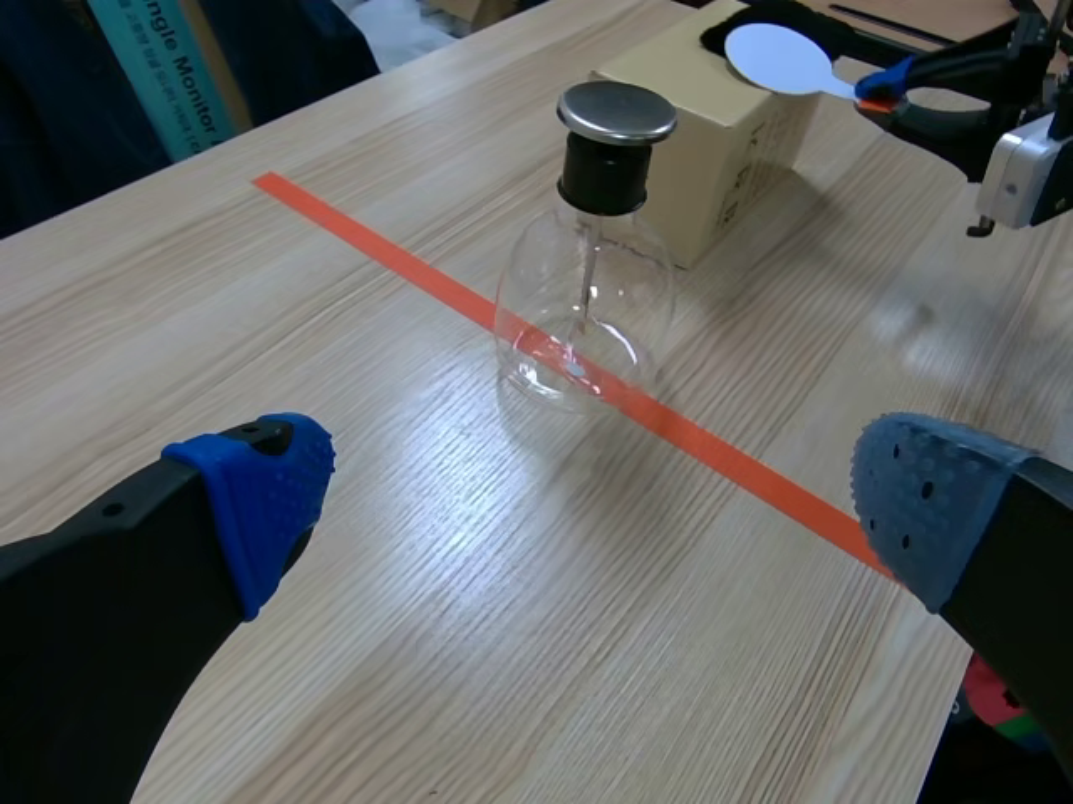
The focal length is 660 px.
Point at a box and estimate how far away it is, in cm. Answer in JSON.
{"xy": [740, 134], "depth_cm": 38.0}
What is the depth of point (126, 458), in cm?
33.0
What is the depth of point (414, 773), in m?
0.251
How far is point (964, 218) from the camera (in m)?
0.495
